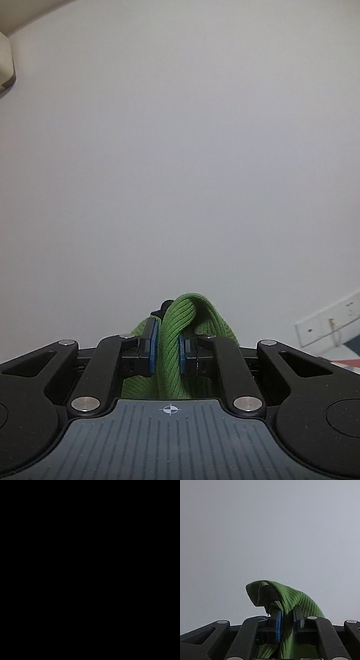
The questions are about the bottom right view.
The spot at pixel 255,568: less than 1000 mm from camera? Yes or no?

yes

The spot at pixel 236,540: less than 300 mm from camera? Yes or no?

no

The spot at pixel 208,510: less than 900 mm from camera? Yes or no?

yes

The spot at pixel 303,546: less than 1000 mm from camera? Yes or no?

yes

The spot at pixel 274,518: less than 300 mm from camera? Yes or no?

no

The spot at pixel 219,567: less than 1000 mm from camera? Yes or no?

yes

